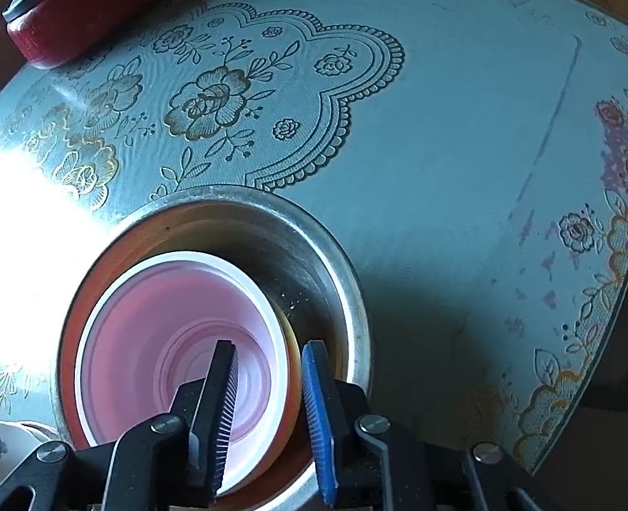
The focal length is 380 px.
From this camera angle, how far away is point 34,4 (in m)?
0.330

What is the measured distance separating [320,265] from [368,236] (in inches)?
2.70

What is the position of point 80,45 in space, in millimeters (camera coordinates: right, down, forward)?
(-332, -310, 411)

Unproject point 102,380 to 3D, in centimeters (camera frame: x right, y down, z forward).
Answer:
(-11.0, 6.7, 17.0)

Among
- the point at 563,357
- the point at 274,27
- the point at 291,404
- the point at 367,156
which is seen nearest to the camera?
the point at 291,404

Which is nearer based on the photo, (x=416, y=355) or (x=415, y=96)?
(x=416, y=355)

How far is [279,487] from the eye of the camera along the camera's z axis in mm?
138

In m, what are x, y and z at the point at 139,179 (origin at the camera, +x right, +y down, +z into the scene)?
(-0.145, -0.064, 0.289)

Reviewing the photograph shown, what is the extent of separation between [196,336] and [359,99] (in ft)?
0.665

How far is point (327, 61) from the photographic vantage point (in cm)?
29.4

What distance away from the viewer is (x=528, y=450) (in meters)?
0.156

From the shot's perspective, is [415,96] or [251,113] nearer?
[415,96]

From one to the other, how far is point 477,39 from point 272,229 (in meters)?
0.258

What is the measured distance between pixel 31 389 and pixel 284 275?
242 mm

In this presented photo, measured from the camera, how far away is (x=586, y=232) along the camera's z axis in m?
0.191

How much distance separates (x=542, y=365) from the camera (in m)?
0.171

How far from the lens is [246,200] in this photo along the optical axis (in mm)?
181

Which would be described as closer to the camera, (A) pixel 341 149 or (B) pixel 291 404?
(B) pixel 291 404

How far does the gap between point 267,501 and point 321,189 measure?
0.185 m

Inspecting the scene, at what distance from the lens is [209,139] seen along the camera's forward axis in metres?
0.288

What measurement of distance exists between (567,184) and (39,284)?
425 mm

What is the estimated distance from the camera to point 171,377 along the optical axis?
198mm

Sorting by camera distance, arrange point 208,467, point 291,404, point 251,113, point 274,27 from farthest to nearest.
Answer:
point 274,27, point 251,113, point 291,404, point 208,467
